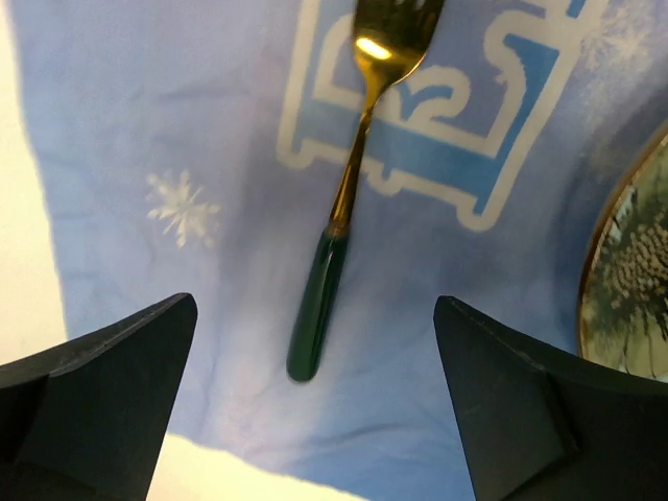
<question>am i right that the spot at <482, 241> is further from camera than the green handle seen at <318, 297>
(Y/N)</question>
<answer>N.</answer>
<question>am i right that the spot at <570, 143> is further from camera than the spot at <222, 142>
(Y/N)</question>
<answer>N.</answer>
<question>am i right that the spot at <156, 68> is further from camera than the spot at <591, 385>
(Y/N)</question>
<answer>Y.</answer>
<question>am i right that the spot at <280, 452> is further from camera than the spot at <279, 192>
(Y/N)</question>
<answer>Y.</answer>
